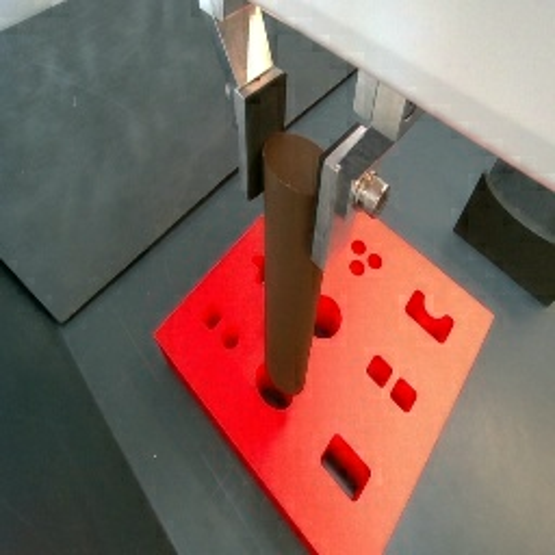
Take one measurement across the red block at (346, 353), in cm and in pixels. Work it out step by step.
Physical size: about 23.0 cm
Edges: (248, 464), (428, 262)
Apparent size = sqrt((428 - 248)^2 + (464 - 262)^2) = 271 px
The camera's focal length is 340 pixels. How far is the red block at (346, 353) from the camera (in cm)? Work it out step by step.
Distance = focal length * physical size / apparent size = 340 * 23.0 / 271 = 28.9 cm
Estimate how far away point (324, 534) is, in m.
0.248
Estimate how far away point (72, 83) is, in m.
0.354
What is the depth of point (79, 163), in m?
0.364
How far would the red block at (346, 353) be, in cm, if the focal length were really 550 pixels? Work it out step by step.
Distance = focal length * physical size / apparent size = 550 * 23.0 / 271 = 46.7 cm
